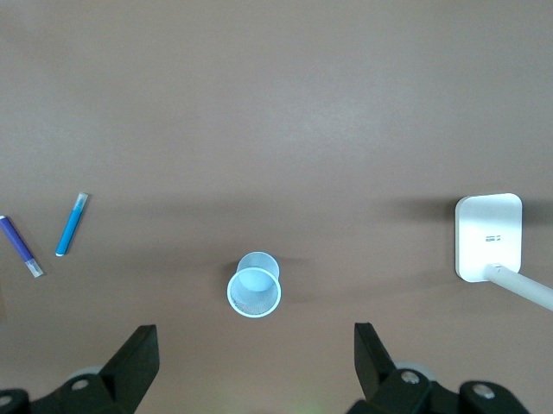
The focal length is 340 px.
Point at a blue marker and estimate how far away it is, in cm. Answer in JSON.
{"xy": [79, 204], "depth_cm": 62.3}
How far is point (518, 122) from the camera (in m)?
0.61
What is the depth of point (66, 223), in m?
0.63
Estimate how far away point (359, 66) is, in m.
0.59
